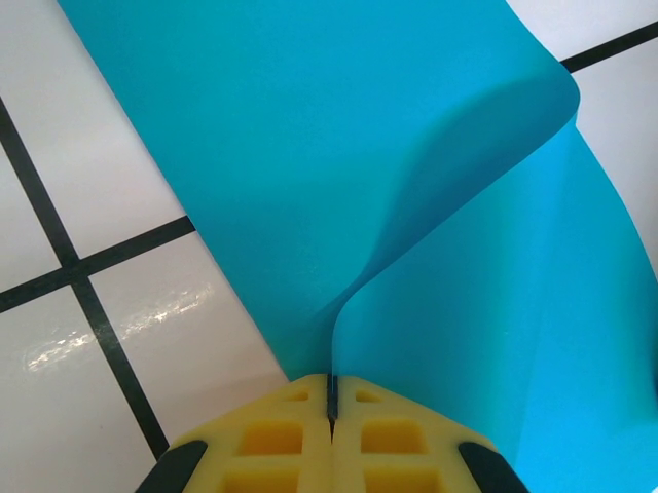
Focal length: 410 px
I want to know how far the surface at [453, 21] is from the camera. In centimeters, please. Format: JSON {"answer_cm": 9.9}
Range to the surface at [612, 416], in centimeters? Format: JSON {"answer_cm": 10.6}
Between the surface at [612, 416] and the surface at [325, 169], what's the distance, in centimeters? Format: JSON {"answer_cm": 9.9}
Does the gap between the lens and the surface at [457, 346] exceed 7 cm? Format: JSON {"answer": true}
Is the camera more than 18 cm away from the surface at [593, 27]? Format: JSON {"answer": false}
